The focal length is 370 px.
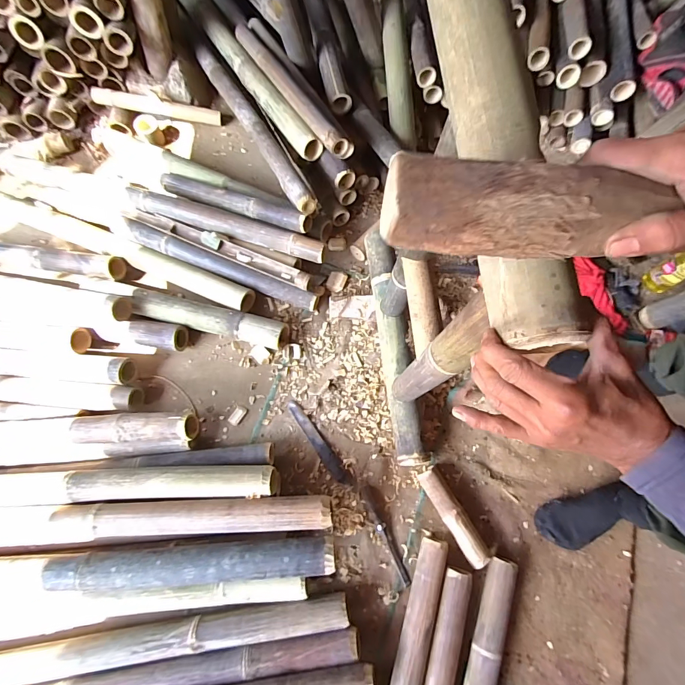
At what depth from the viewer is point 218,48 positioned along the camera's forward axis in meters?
1.244

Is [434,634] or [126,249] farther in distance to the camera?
[126,249]

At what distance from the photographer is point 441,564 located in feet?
2.595

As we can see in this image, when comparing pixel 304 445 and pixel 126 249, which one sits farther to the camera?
pixel 126 249

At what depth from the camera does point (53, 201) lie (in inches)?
46.52

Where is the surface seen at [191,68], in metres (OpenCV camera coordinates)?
(-0.509, -0.924, 1.252)

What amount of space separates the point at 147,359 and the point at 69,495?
37.1 centimetres

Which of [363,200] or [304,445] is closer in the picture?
[304,445]

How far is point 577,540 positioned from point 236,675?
2.585 feet

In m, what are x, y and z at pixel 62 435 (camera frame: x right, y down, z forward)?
(-0.723, 0.240, 0.950)

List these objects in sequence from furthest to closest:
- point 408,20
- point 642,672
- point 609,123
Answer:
point 408,20 > point 609,123 > point 642,672

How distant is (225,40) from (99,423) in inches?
48.36

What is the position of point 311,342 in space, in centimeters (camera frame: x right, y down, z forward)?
(-8.8, 0.0, 104.8)

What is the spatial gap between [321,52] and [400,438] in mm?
1170

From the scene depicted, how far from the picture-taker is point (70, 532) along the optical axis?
0.799 metres

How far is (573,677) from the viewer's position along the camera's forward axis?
0.751 m

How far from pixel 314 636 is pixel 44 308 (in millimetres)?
1081

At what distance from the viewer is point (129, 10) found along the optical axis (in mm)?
1078

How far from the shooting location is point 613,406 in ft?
0.920

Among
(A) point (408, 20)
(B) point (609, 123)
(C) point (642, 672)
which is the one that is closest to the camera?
(C) point (642, 672)

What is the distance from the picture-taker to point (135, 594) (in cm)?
79.8

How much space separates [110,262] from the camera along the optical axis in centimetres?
106.6

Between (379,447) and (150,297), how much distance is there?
0.759m
